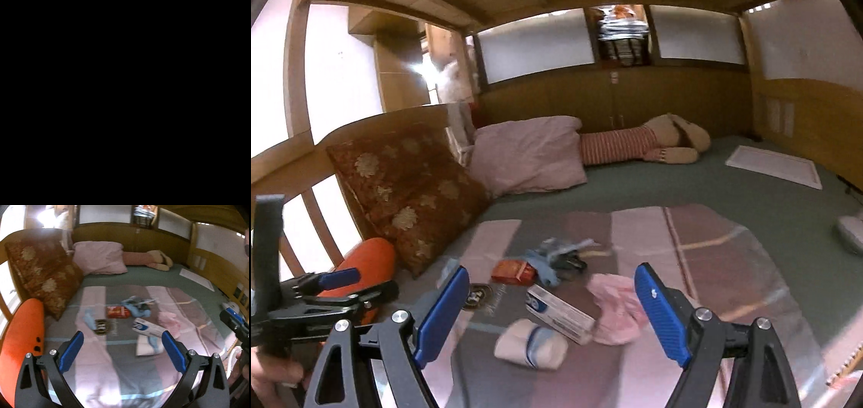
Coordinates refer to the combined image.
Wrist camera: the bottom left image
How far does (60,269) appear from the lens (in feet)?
1.357

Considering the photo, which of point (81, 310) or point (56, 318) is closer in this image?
point (56, 318)

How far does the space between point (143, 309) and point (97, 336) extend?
213 millimetres

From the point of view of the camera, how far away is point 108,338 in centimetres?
34.5

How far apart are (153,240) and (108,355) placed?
4.867ft

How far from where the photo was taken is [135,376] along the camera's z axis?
245 mm

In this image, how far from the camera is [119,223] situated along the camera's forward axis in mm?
990

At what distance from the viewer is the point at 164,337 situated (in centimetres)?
10.5

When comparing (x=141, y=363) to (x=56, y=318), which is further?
(x=56, y=318)

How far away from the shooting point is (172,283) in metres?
0.767

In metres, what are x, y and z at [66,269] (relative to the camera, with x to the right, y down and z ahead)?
(-0.316, -0.198, 0.451)

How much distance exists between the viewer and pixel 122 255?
903mm

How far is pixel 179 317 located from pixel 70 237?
4.083 ft

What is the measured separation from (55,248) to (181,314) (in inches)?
31.42

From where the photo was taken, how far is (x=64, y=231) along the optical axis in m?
0.645

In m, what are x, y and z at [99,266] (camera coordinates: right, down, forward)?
(-0.198, -0.320, 0.741)

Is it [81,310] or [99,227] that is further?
[99,227]
